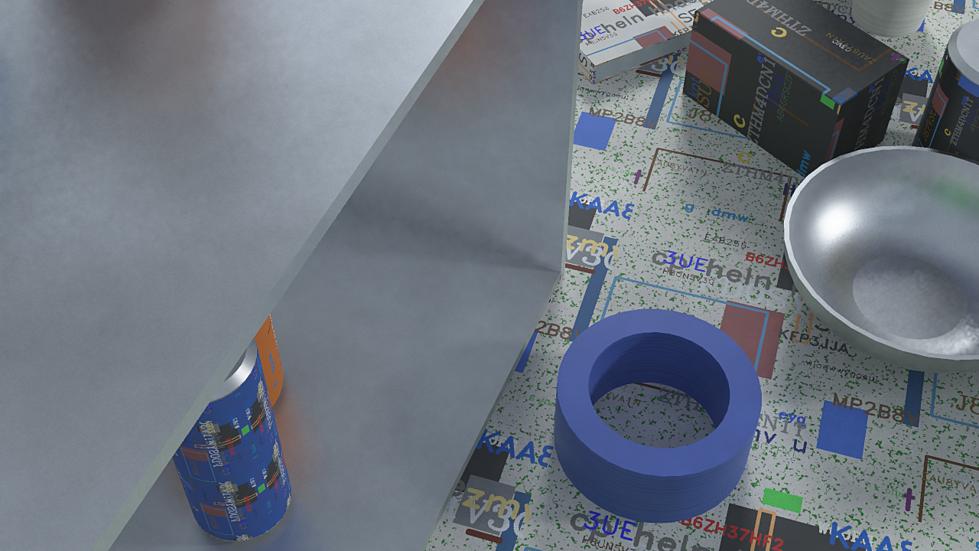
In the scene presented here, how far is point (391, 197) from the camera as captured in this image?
78.2cm

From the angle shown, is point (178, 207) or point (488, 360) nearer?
point (178, 207)

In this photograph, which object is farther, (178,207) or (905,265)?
(905,265)

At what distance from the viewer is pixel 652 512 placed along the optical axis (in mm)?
655

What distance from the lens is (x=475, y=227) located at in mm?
771

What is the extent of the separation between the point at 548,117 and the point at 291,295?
0.657ft

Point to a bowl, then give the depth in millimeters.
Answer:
[892,254], 782 millimeters

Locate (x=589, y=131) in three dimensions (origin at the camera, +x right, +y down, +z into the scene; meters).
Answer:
(0.070, -0.101, 0.863)

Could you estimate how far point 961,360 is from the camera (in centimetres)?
67.1

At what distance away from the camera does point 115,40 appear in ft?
1.49

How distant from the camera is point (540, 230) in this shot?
748mm

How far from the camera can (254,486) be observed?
2.009 ft

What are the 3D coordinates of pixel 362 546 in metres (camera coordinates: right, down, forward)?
(-0.067, 0.142, 0.646)

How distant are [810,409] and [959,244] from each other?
164 mm

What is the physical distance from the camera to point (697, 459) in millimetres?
633

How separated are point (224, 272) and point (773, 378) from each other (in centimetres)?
43.0

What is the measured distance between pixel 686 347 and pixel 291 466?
22.9cm
